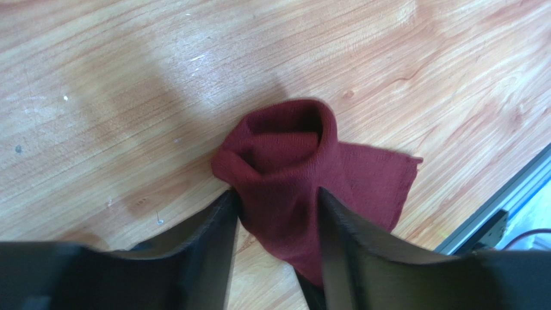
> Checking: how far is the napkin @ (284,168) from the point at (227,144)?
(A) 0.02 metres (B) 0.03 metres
(B) 0.03 metres
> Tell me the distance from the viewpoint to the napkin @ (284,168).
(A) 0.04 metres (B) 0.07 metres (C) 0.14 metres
(C) 0.14 metres
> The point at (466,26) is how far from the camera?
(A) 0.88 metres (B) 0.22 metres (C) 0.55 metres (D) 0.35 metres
(B) 0.22 metres
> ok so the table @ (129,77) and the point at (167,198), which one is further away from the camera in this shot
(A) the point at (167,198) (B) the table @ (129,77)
(A) the point at (167,198)
